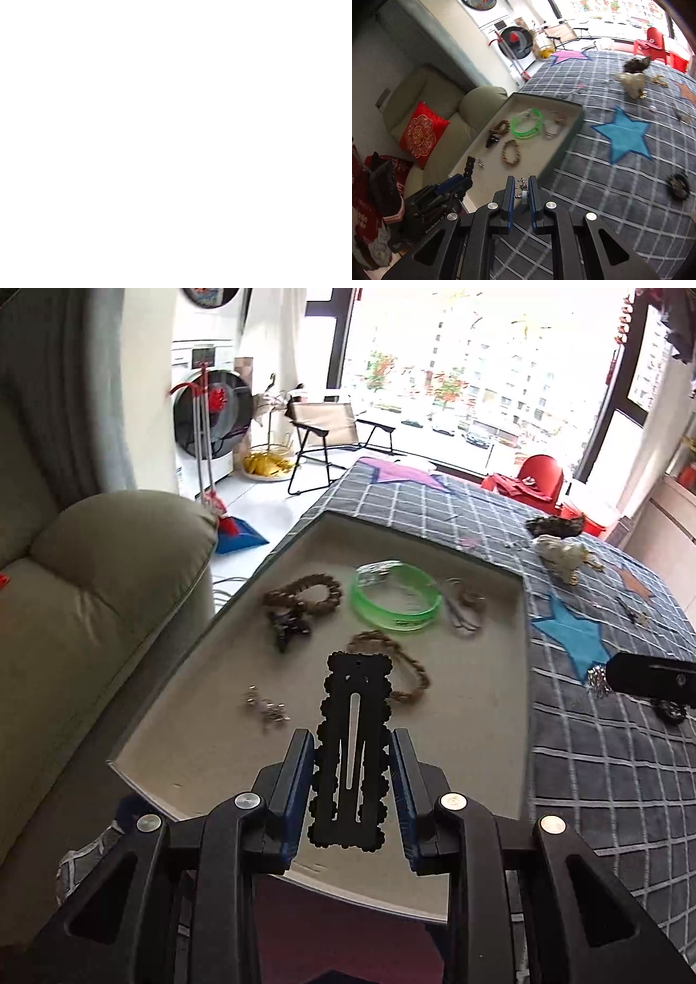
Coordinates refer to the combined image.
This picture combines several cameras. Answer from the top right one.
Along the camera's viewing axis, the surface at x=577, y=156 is 22 centimetres out.
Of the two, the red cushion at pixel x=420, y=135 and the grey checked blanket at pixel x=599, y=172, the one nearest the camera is the grey checked blanket.
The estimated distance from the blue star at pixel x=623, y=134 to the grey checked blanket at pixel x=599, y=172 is 9 centimetres.
